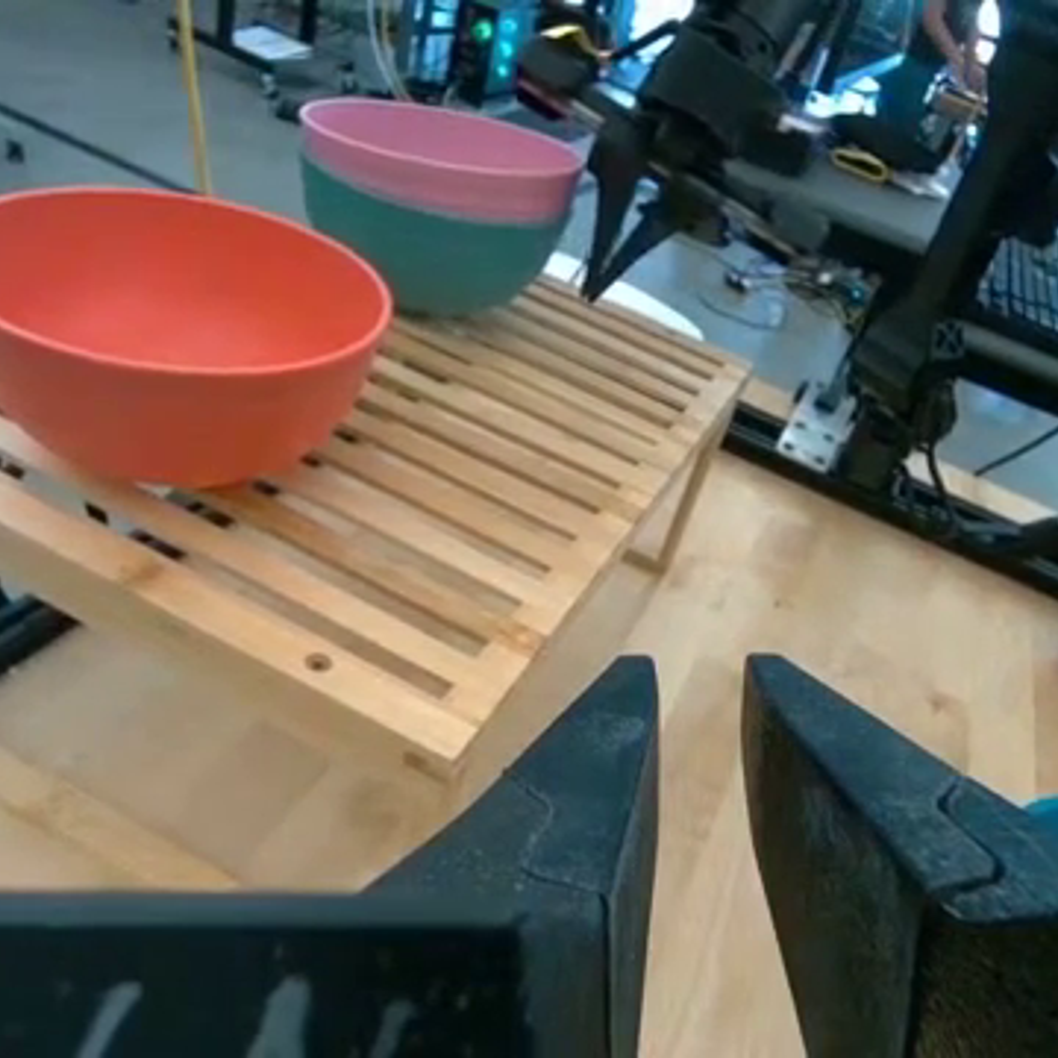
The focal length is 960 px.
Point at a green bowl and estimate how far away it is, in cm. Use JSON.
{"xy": [442, 260], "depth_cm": 48.4}
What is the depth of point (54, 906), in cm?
3.4
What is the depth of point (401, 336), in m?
0.503
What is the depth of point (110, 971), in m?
0.035
